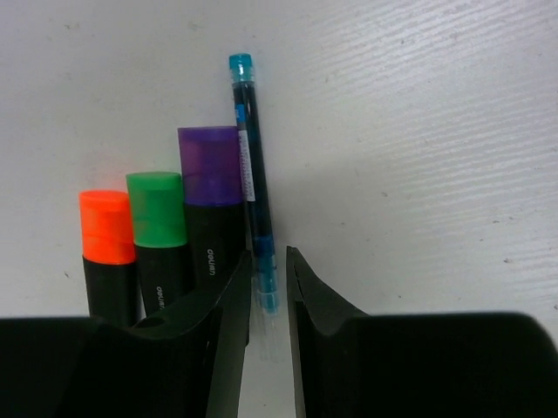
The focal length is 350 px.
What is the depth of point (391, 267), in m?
0.15
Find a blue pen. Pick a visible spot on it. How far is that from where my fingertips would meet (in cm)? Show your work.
Where the fingertips would meet: at (268, 256), depth ≈ 14.9 cm
Blue pen: at (251, 157), depth ≈ 14.4 cm
Forward = object depth - fingertip depth = 14.4 - 14.9 = -0.5 cm
Right of the fingertips ≈ -0.7 cm
Down from the fingertips ≈ -4.2 cm
Distance = sqrt(forward^2 + right^2 + down^2) = sqrt((-0.5)^2 + (-0.7)^2 + (-4.2)^2) = 4.3 cm
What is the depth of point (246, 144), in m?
0.14
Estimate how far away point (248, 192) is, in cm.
14.8
